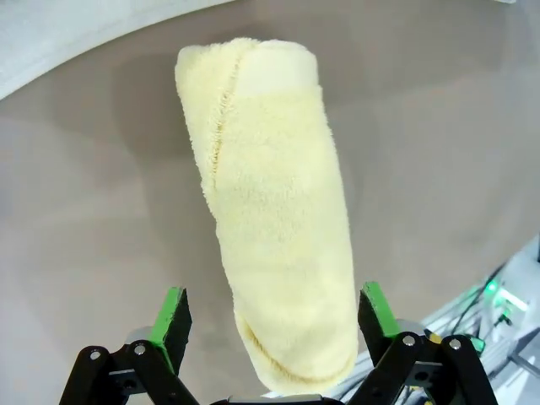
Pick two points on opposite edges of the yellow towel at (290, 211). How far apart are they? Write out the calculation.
Real size ≈ 7.0 cm
Endpoints: (216, 228), (344, 200)
Size in pixels = √((344 − 216)² + (228 − 200)²) = 131 px
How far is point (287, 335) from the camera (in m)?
0.160
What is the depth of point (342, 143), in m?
0.217
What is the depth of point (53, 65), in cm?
15.4
